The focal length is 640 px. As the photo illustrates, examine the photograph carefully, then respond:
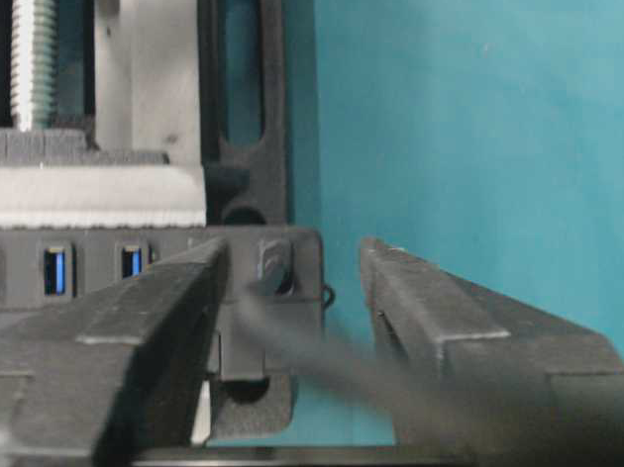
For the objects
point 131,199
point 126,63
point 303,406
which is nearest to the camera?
point 131,199

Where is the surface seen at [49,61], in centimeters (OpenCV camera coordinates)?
(-8.0, -5.2, 19.5)

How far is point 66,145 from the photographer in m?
0.188

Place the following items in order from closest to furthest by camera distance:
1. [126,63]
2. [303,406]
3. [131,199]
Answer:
[131,199] < [126,63] < [303,406]

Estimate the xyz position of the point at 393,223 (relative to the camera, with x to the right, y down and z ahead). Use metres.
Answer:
(0.032, -0.004, 0.254)

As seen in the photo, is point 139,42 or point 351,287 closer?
point 139,42

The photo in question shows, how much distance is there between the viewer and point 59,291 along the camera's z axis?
18.0cm

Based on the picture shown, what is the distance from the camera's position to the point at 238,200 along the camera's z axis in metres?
0.234

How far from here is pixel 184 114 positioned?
21.4 centimetres

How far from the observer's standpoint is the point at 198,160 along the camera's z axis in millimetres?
214

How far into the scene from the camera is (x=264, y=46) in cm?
24.1

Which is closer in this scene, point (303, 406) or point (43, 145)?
point (43, 145)

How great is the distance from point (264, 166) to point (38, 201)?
0.083 m

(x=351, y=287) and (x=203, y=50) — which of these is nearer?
(x=203, y=50)

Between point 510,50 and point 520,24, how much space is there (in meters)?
0.012

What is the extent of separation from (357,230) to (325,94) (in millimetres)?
55

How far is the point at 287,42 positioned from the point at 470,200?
9.6cm

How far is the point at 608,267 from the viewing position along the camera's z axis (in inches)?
10.56

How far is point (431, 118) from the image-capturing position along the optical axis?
25.9 cm

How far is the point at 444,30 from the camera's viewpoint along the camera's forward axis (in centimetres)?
26.2

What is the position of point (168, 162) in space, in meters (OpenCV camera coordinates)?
(-0.043, -0.022, 0.196)

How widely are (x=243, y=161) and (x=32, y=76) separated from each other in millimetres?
75

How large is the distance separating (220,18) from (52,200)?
104mm
